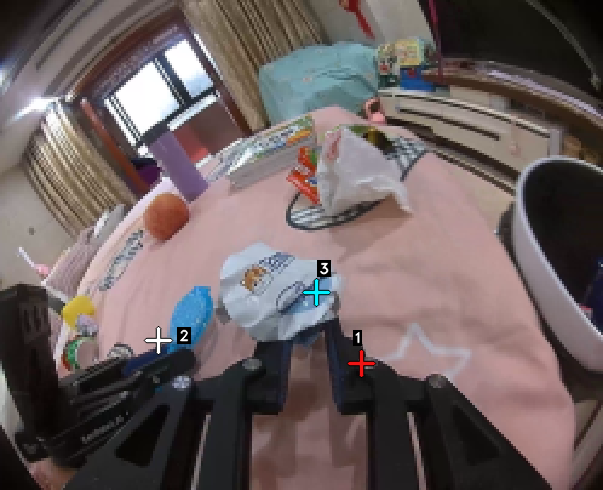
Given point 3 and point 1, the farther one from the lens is point 3.
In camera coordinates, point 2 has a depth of 20.4 cm.
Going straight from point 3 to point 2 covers 21.1 cm.
